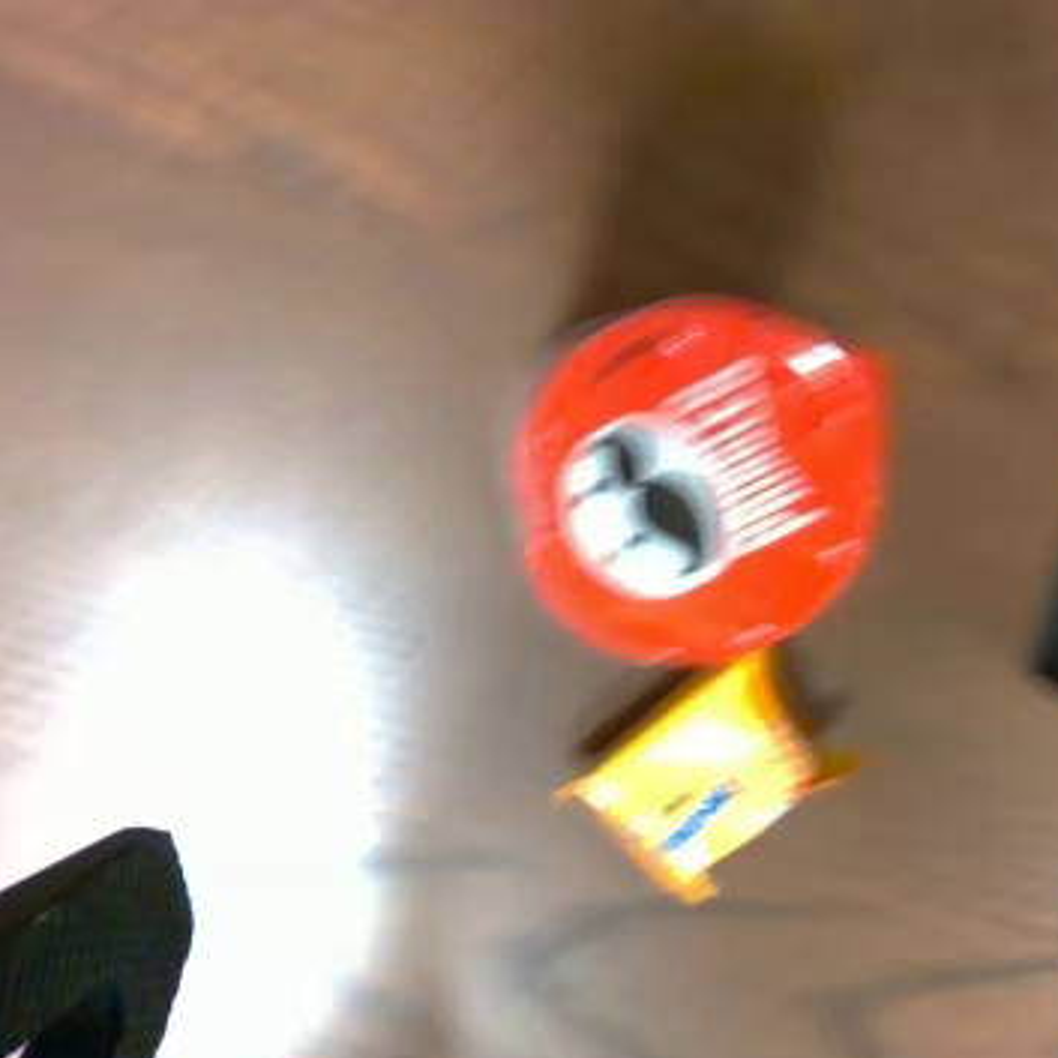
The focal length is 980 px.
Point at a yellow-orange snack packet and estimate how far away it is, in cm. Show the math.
Pixel: (717, 765)
Edge pixels: (627, 850), (787, 710)
Apparent size = sqrt((787 - 627)^2 + (850 - 710)^2) = 213 px
Physical size ≈ 6.3 cm
Depth = focal length * physical size / apparent size = 980 * 6.3 / 213 = 29.0 cm
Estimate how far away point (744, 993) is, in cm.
33.0
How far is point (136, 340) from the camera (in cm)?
26.1
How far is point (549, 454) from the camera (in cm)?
18.2
